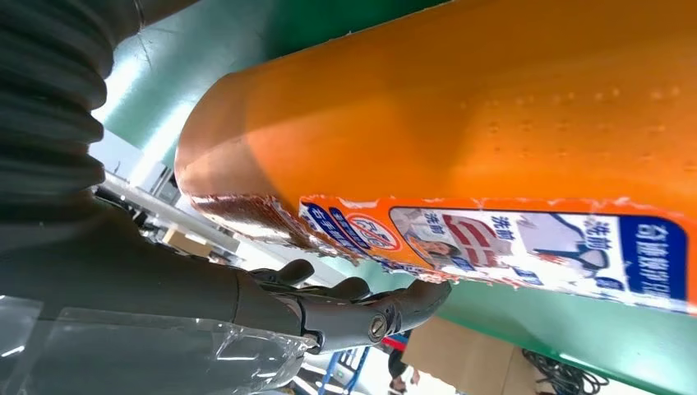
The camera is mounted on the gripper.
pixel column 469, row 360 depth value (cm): 59.5
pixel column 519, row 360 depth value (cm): 55.5
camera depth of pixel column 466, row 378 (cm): 58.6
